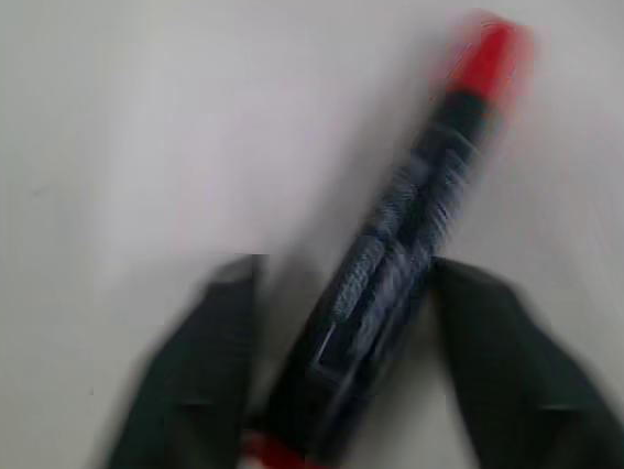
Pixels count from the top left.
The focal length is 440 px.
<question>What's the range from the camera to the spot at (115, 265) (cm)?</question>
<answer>10.4</answer>
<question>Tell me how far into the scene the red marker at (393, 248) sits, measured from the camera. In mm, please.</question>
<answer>90</answer>
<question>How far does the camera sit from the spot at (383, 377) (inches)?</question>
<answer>3.4</answer>
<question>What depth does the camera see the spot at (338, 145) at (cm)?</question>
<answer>11.6</answer>
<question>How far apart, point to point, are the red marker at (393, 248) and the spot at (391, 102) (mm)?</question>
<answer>49</answer>
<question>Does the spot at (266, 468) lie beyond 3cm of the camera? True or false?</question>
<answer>True.</answer>
